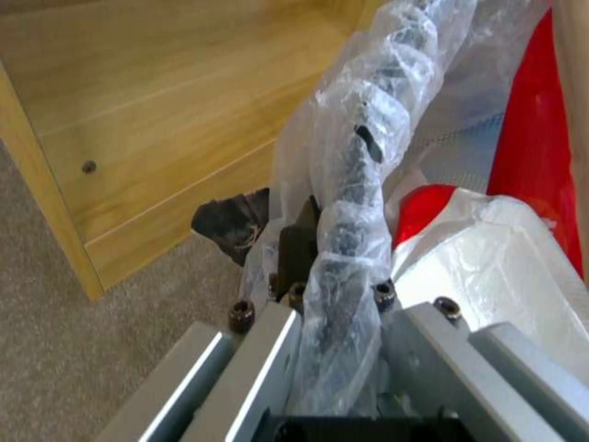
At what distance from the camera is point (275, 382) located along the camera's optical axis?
7.8cm

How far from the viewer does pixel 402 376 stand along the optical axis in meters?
0.090

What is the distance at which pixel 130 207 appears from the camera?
323 mm

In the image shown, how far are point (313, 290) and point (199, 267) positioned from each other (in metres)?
0.338

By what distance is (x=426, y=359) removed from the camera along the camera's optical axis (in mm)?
79

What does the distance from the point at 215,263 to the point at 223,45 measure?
265 millimetres

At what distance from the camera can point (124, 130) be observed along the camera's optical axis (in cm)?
36.3

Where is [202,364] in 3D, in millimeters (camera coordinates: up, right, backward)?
(-27, -23, -76)

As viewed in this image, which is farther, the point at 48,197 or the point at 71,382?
the point at 71,382

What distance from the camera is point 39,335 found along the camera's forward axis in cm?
32.8

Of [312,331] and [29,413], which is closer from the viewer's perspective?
[312,331]

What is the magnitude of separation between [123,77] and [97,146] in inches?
3.83

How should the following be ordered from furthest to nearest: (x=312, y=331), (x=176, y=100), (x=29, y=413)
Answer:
(x=176, y=100)
(x=29, y=413)
(x=312, y=331)

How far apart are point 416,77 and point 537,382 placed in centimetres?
9.4

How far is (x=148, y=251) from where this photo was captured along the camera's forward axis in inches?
14.72

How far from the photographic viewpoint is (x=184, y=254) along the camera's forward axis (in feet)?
1.343

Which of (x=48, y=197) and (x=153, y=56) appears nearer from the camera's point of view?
(x=48, y=197)

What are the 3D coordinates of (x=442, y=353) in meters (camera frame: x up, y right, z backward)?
(-0.024, 0.037, -0.073)

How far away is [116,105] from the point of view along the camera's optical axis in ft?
1.230

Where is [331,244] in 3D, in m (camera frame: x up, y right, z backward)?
(-0.006, 0.013, -0.102)

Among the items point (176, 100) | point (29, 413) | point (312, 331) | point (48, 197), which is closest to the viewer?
point (312, 331)

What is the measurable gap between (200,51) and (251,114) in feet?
0.385

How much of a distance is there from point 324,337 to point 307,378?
0.42 inches
